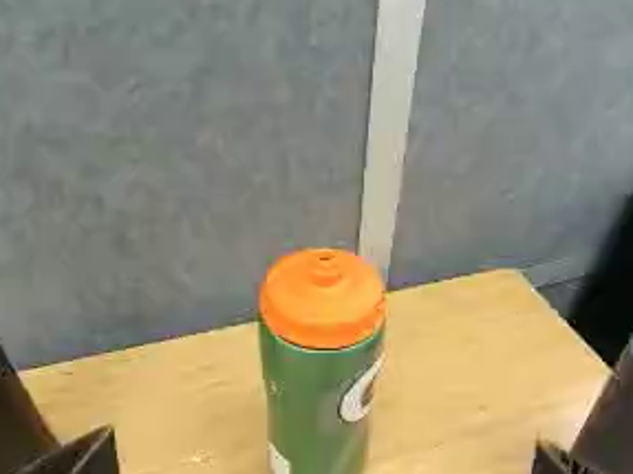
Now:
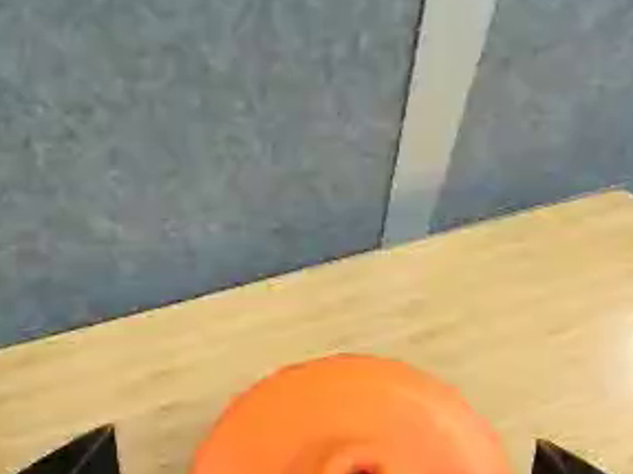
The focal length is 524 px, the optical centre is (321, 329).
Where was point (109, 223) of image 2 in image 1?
[182, 266]
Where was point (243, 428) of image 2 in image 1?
[283, 258]
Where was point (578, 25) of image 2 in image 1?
[455, 163]
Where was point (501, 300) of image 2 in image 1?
[427, 324]
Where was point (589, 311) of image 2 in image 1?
[484, 330]
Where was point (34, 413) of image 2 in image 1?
[123, 380]
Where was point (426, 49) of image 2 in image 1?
[369, 173]
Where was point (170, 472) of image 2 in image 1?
[212, 412]
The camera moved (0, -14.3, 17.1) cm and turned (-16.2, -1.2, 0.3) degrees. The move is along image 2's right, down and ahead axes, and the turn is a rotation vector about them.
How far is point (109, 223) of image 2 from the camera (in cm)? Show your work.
In image 1: (182, 266)
Lens distortion: small
Without the rotation = (182, 266) rotated by (16.2, 1.2, -0.3) degrees = (183, 108)
Disparity in y = 108 − 223 = -115 px
Pixels from centre = 108 − 329 = -221 px
Depth = (focal length × move down − pixels from centre × move ahead) ÷ disparity = (524 × (-14.3) − (-221) × 17.1) ÷ (-115) = (-7493.2 − (-3779.1)) ÷ (-115) = -3714.1 ÷ (-115) = 32.3 cm
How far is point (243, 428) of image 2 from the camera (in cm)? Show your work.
In image 1: (283, 258)
Lens distortion: small
Without the rotation = (283, 258) rotated by (16.2, 1.2, -0.3) degrees = (291, 97)
Disparity in y = 97 − 428 = -331 px
Pixels from centre = 97 − 329 = -232 px
Depth = (focal length × move down − pixels from centre × move ahead) ÷ disparity = (524 × (-14.3) − (-232) × 17.1) ÷ (-331) = (-7493.2 − (-3967.2)) ÷ (-331) = -3526 ÷ (-331) = 10.7 cm
